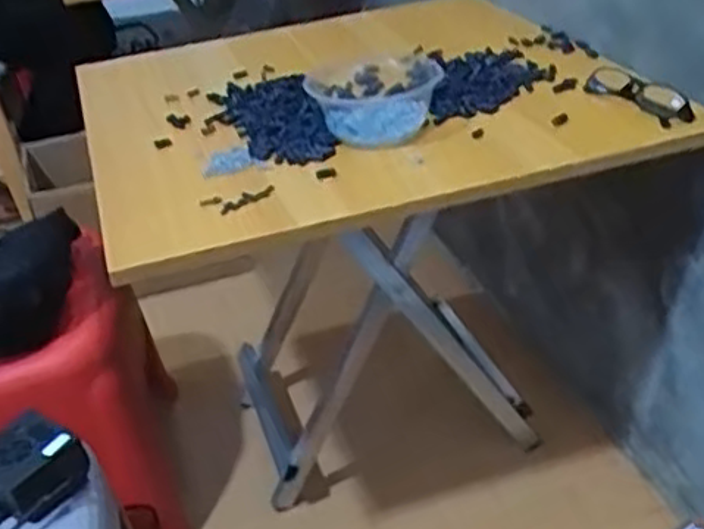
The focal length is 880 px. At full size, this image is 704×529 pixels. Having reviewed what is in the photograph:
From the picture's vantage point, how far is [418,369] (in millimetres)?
1402

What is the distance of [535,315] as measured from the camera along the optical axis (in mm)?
1461

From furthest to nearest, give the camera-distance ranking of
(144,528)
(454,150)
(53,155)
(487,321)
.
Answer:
1. (53,155)
2. (487,321)
3. (144,528)
4. (454,150)

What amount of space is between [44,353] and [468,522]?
56.1 cm

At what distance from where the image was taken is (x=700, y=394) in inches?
40.65

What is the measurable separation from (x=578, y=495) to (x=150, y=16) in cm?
158.4

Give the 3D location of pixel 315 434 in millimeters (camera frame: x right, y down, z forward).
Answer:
(-47, 219, 1127)

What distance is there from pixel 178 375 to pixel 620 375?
0.70 metres

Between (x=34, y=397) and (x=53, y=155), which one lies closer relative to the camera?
(x=34, y=397)

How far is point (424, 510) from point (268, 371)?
1.198ft

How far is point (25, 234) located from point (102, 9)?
3.919ft

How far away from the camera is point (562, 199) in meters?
1.23

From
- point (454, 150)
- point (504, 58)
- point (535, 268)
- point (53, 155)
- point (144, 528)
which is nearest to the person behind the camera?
point (454, 150)

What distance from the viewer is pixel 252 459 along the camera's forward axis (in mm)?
1235

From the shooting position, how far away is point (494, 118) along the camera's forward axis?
2.971 ft

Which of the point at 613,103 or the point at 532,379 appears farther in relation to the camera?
the point at 532,379

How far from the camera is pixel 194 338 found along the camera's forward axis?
155.1cm

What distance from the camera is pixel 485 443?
4.094 ft

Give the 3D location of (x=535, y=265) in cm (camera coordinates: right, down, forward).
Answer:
(28.8, 0.1, 138.4)

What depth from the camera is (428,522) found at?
1.12m

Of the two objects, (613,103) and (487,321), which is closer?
(613,103)

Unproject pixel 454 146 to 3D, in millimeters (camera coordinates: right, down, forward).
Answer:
(102, -117, 870)

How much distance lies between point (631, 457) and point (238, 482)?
1.725ft
